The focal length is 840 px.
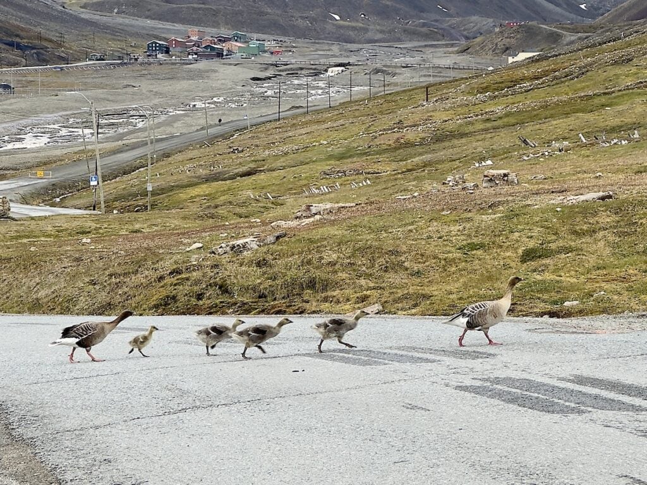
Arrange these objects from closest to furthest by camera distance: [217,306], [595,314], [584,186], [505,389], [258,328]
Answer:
[505,389], [258,328], [595,314], [217,306], [584,186]

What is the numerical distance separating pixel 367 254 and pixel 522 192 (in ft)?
52.5

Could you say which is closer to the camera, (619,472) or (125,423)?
(619,472)

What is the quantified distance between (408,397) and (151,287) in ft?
90.8

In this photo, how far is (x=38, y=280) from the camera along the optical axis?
4653 cm

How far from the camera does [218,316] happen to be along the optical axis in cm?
3431

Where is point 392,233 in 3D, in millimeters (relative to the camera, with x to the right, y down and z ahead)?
(3508, -465, 42406)

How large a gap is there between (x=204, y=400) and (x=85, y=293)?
1139 inches

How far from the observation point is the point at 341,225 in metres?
47.5

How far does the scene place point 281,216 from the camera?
2756 inches

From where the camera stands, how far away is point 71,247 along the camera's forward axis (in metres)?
58.2

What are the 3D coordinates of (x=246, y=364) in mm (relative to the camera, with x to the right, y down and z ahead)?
(-1747, 2768, 19031)

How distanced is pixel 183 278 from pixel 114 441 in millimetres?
27869

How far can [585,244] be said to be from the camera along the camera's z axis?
113 feet

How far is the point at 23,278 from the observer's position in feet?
156

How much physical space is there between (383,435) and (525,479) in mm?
2686

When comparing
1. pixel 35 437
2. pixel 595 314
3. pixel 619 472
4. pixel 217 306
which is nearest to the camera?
pixel 619 472

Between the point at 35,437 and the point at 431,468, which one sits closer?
the point at 431,468

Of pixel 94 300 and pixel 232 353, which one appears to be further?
pixel 94 300

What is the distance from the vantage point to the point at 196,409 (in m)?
14.5

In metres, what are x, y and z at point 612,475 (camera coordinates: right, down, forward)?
(3.54, 2.85, 10.23)

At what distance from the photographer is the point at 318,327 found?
1969 centimetres

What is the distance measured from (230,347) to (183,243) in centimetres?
3036
